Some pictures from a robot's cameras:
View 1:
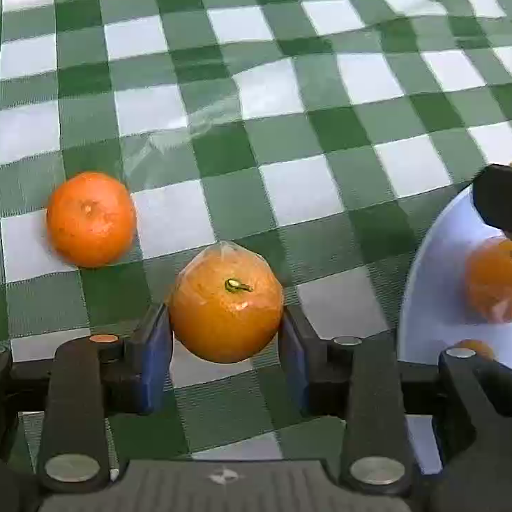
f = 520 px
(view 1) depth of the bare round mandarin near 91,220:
20.1 centimetres.
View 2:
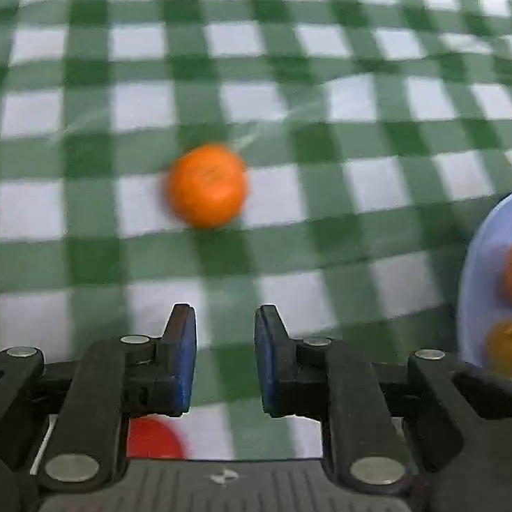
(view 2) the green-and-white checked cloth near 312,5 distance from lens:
35.8 centimetres.
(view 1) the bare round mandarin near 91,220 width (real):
3.8 centimetres.
